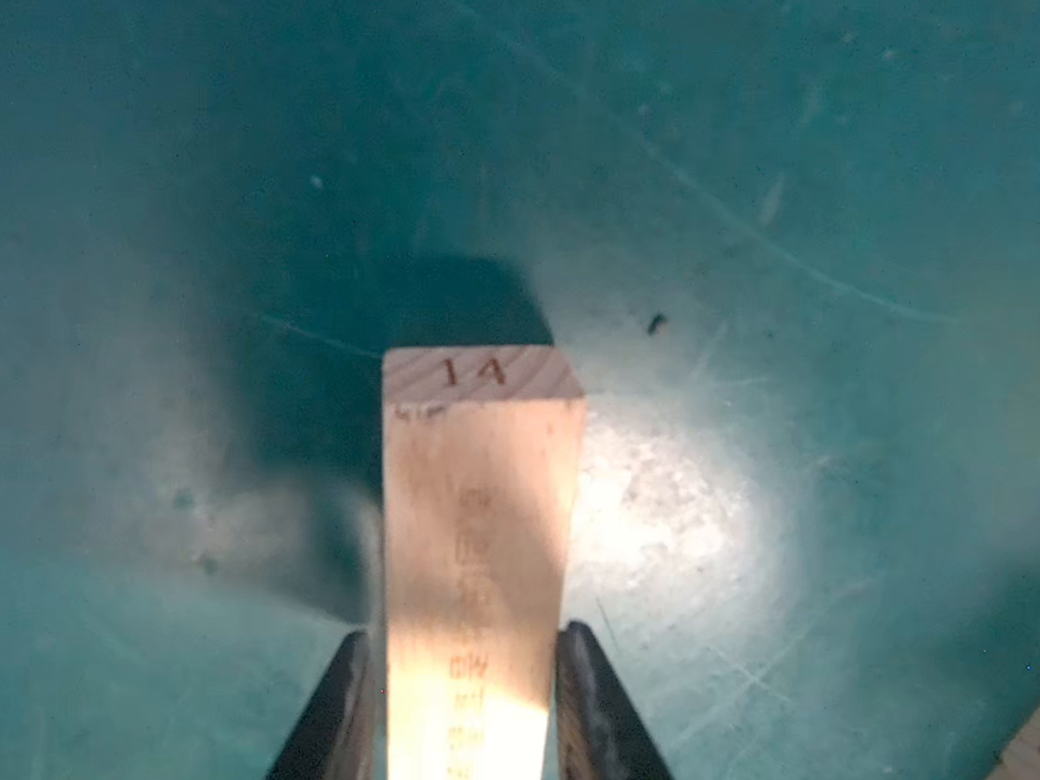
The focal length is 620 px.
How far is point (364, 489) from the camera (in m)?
0.094
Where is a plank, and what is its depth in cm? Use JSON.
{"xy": [483, 410], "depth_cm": 7.4}
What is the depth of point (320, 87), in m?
0.074
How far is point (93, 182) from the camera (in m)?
0.075
